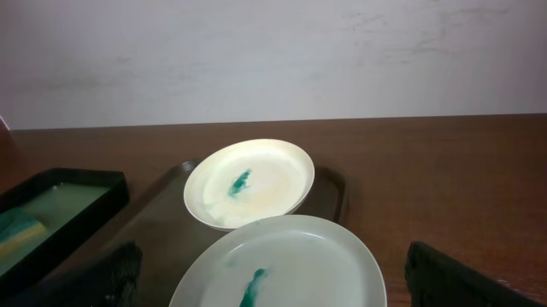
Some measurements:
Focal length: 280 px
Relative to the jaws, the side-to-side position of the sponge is 33.7 centimeters left.
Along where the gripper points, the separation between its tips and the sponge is 22.0 centimeters.
